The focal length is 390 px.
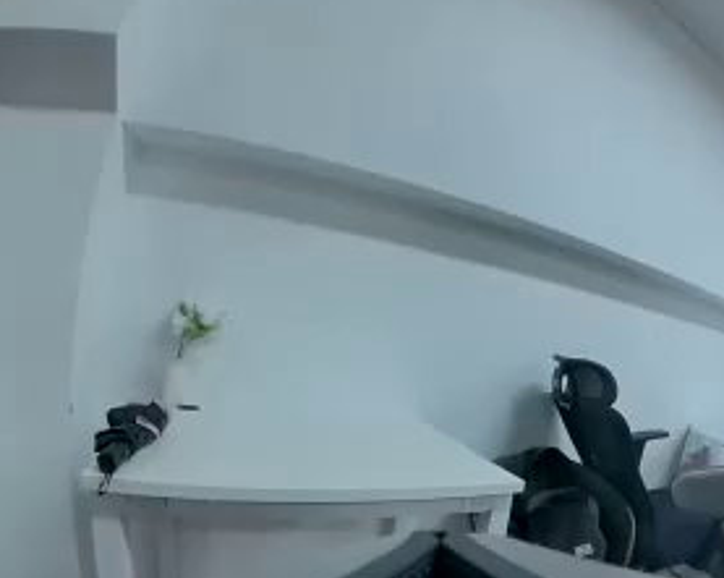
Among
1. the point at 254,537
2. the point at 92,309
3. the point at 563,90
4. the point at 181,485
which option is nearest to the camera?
the point at 181,485

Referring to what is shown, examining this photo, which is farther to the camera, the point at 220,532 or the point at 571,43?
the point at 571,43

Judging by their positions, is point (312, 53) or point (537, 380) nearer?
point (312, 53)

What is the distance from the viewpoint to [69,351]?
2.855 feet

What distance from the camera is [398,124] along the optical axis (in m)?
1.16

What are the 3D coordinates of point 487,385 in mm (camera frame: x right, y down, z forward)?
(447, 347, 1336)

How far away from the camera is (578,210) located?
1320 mm

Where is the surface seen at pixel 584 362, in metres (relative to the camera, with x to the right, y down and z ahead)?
(0.701, 0.225, 1.105)

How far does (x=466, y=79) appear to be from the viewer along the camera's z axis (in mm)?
1236

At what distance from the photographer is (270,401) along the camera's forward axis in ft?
3.78

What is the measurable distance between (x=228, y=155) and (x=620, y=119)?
1.55 metres

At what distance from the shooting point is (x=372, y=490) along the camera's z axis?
2.057ft

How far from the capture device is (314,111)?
1.10 m

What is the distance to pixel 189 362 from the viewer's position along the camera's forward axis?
1107 mm

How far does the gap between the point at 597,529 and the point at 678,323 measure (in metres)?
1.36

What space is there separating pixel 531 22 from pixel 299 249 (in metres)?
1.28

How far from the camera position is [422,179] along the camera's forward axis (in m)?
1.17

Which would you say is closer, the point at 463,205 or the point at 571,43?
the point at 463,205

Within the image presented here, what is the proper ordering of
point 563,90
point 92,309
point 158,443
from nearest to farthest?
point 158,443, point 92,309, point 563,90

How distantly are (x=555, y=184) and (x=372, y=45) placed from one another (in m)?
0.78

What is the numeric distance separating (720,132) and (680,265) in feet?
3.52

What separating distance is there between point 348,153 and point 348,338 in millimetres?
553

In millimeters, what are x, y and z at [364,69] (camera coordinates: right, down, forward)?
(-8, -667, 1145)
